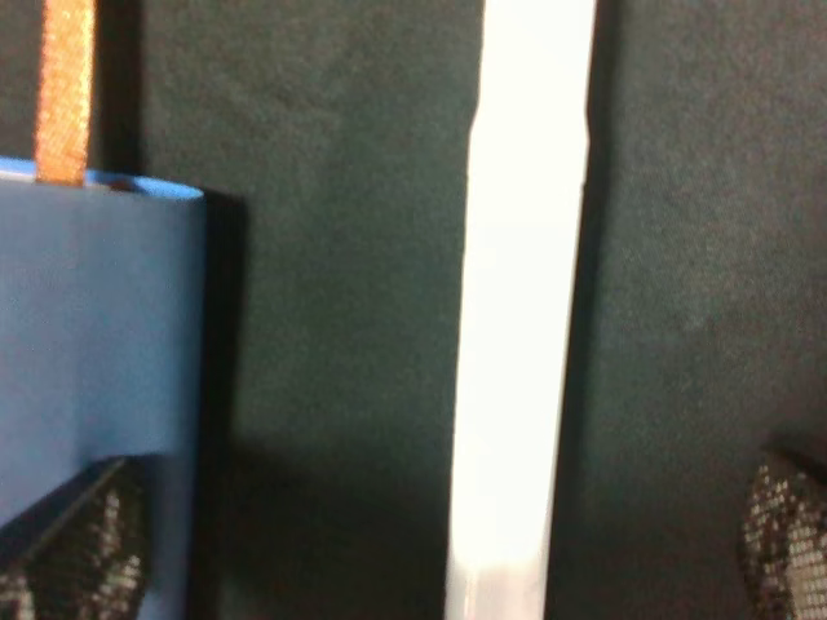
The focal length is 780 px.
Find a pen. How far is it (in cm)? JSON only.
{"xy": [517, 323], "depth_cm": 11.8}
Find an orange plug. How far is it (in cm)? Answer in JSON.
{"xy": [65, 92], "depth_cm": 11.0}
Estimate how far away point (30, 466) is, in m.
0.119
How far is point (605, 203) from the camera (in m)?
0.125
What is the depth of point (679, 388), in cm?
13.4
